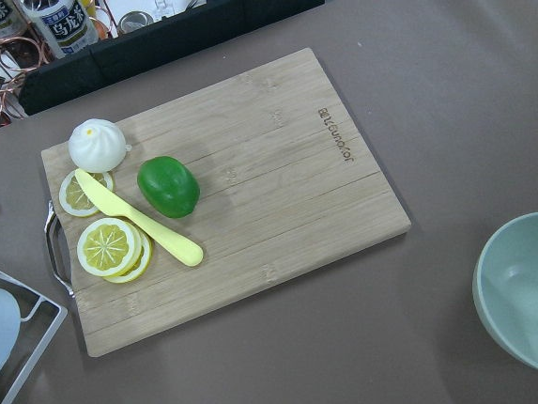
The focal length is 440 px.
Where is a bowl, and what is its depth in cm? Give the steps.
Pixel: (505, 274)
Edges: (505, 225), (505, 349)
Apparent size = 349 - 225 = 124 px
Physical size ~ 10.5 cm
Depth = focal length * physical size / apparent size = 440 * 10.5 / 124 = 37.3 cm
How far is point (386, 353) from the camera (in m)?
0.40
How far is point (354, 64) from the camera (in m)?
0.51
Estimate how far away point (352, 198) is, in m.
0.44
